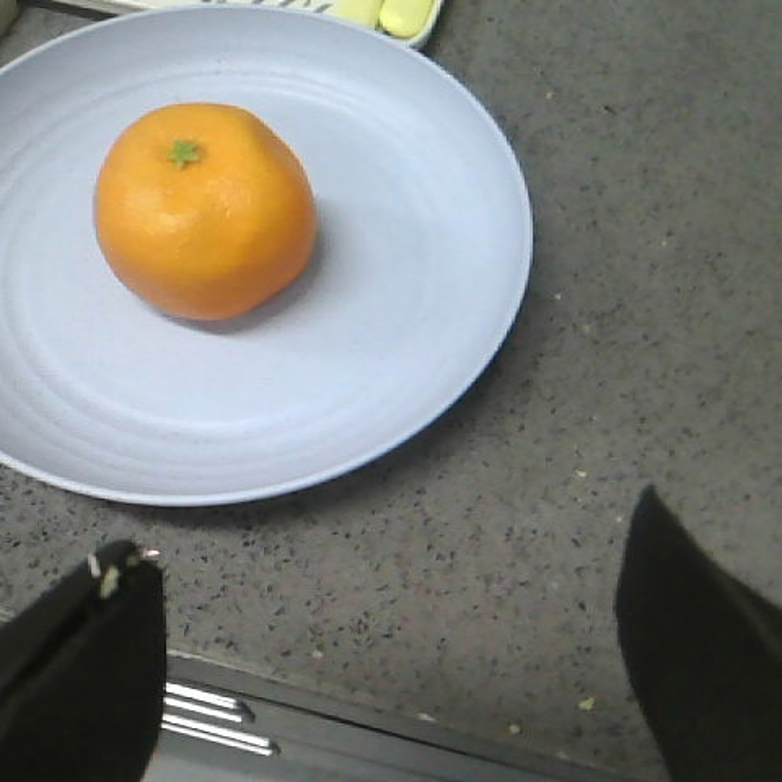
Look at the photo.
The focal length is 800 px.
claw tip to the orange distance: 17 cm
